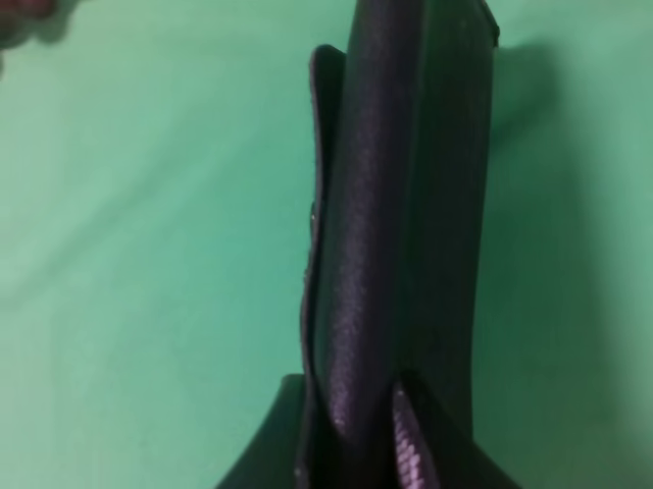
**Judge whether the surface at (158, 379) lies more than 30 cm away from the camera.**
no

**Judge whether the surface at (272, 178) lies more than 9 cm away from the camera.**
yes

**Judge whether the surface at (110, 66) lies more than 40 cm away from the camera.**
no

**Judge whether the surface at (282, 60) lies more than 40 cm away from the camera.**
no

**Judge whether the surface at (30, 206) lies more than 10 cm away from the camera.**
yes

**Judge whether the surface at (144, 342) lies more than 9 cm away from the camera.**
yes

